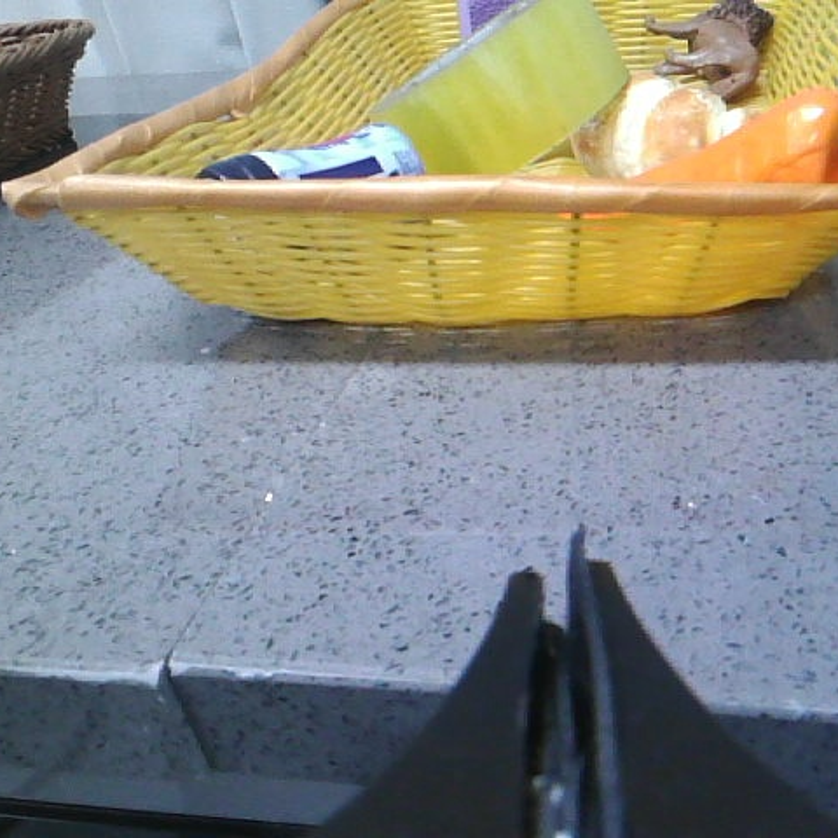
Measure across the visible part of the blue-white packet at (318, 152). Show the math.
True span ≈ 7.1 cm
Edges: (226, 157), (415, 148)
Span in pixels = sqrt((415 - 226)^2 + (157 - 148)^2) = 189 px
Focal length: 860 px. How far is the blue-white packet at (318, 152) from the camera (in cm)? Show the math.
Distance from the camera = focal length * true span / span in pixels = 860 * 7.1 / 189 = 32.3 cm
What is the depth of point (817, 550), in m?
0.209
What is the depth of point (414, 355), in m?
0.304
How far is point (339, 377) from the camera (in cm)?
29.5
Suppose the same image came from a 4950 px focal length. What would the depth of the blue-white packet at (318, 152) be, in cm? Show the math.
Distance from the camera = focal length * true span / span in pixels = 4950 * 7.1 / 189 = 186.0 cm
